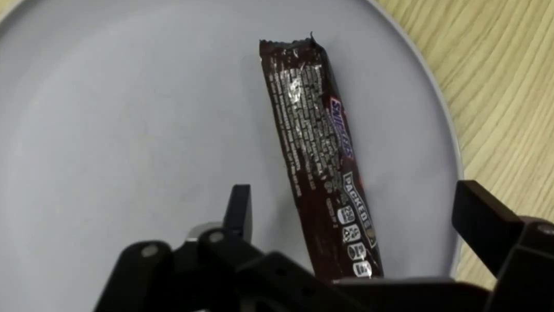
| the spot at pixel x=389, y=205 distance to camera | 19.9 centimetres. |
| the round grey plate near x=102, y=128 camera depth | 20.4 centimetres. |
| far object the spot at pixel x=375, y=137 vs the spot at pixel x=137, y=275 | The spot at pixel x=375, y=137. |
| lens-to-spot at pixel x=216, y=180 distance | 20.2 centimetres. |
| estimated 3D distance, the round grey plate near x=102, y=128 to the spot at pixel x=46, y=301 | 9.4 centimetres. |
